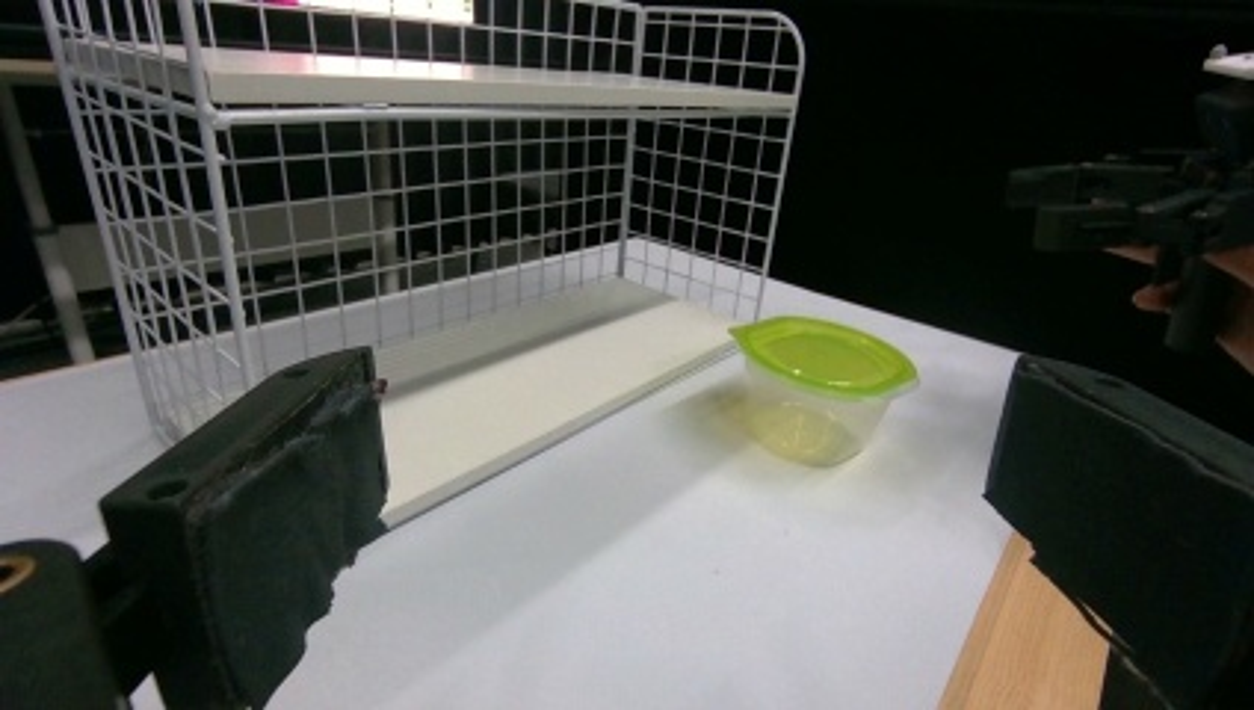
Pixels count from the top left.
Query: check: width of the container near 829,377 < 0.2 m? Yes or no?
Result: yes
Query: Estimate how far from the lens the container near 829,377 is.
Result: approx. 14.4 in
